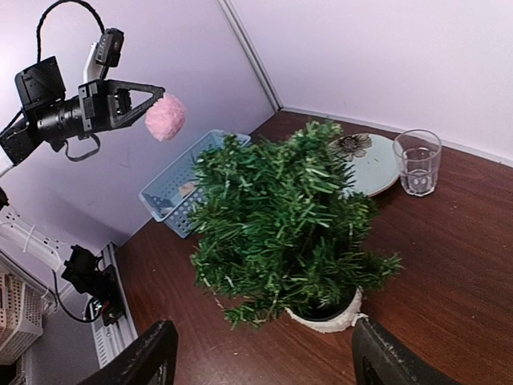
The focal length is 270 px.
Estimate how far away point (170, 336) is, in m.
0.089
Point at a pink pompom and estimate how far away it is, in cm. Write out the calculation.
Pixel: (164, 122)
Opposite edges: (150, 133), (181, 102)
Size in pixels = sqrt((181 - 150)**2 + (133 - 102)**2) = 44 px
True size ~ 5.6 cm
Distance from the camera = focal length * true size / size in pixels = 270 * 5.6 / 44 = 34.4 cm
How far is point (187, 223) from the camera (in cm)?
60.5
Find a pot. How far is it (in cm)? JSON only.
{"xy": [341, 320], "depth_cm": 28.3}
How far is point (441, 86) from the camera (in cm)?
41.8
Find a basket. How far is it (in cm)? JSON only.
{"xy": [163, 198], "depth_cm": 75.2}
